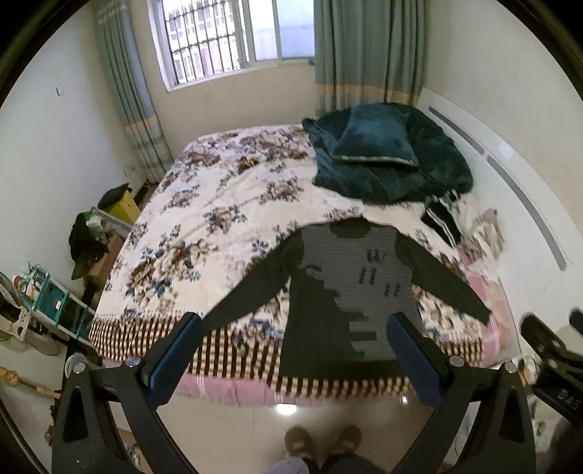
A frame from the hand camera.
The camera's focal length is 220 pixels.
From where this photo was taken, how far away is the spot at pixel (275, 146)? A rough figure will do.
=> 136 centimetres
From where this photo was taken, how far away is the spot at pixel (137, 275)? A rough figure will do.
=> 81 centimetres
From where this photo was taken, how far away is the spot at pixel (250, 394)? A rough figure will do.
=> 55 centimetres
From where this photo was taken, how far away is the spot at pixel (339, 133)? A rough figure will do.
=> 116 centimetres
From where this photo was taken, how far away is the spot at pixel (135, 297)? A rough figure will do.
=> 73 centimetres
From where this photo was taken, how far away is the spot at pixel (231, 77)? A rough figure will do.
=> 142 centimetres
